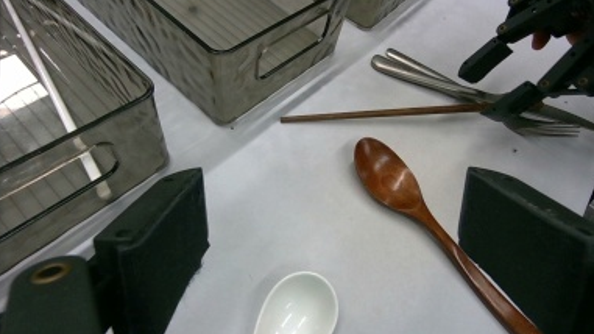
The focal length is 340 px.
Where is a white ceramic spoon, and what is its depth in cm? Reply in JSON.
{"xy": [297, 322], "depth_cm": 19.6}
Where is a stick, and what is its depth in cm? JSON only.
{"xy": [49, 85], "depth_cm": 25.5}
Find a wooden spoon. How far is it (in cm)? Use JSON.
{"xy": [385, 175], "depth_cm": 25.1}
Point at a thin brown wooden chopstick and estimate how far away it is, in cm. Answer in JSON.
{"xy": [463, 108], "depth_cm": 30.8}
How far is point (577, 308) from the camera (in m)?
0.06
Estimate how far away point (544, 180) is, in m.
0.30
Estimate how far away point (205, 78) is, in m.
0.24
